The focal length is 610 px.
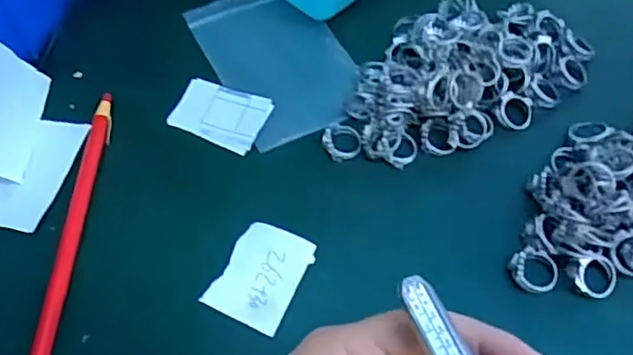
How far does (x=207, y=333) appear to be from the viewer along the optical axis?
28.9 cm

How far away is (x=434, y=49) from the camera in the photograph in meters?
0.350

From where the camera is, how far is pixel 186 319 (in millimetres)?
295

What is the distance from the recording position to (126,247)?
1.031 feet

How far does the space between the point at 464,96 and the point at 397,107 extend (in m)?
0.038

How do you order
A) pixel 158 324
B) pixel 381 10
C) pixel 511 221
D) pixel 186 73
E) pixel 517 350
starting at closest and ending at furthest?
1. pixel 517 350
2. pixel 158 324
3. pixel 511 221
4. pixel 186 73
5. pixel 381 10

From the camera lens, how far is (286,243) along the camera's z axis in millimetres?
309

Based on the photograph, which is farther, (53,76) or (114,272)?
(53,76)

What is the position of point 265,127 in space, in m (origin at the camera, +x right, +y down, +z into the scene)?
(-0.029, -0.028, 0.349)

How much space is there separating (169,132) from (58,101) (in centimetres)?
7.5

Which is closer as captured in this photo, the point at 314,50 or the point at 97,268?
the point at 97,268

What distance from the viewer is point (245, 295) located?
296 mm

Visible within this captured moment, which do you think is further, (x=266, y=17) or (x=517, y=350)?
(x=266, y=17)

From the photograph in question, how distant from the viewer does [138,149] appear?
1.130ft

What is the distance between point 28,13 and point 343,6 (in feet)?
0.635

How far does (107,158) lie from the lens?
339 mm

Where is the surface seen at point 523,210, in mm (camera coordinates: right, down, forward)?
(109, 18, 329)

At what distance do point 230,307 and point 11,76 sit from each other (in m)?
0.186

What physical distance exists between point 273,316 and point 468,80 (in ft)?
0.553

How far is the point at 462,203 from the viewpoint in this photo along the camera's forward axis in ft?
1.082

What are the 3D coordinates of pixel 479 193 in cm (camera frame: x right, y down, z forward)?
(8.7, 0.9, 33.2)

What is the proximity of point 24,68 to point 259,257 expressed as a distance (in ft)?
0.597

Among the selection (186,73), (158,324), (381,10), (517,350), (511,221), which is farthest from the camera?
(381,10)
